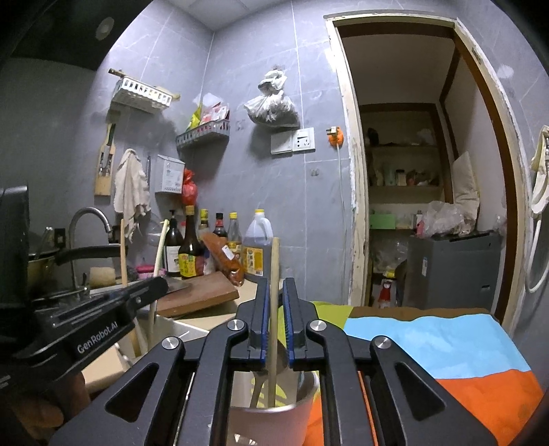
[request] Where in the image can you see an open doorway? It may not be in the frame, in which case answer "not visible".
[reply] (412, 172)
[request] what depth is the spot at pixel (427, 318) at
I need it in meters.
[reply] 0.301 m
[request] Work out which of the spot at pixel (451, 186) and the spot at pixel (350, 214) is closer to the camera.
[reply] the spot at pixel (350, 214)
